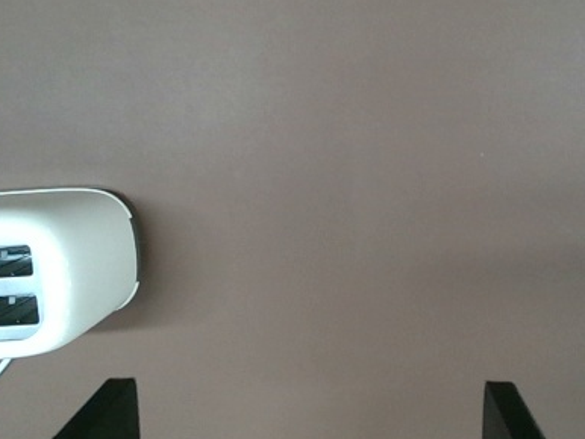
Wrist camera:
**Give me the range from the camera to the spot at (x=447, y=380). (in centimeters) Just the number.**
64.8

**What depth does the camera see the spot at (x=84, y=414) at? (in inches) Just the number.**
5.4

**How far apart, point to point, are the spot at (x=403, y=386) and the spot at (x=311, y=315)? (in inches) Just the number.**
5.2

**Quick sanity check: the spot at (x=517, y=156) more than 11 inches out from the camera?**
yes

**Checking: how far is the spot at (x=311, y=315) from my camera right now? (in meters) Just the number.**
0.651

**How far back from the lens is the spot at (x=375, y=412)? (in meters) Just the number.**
0.661

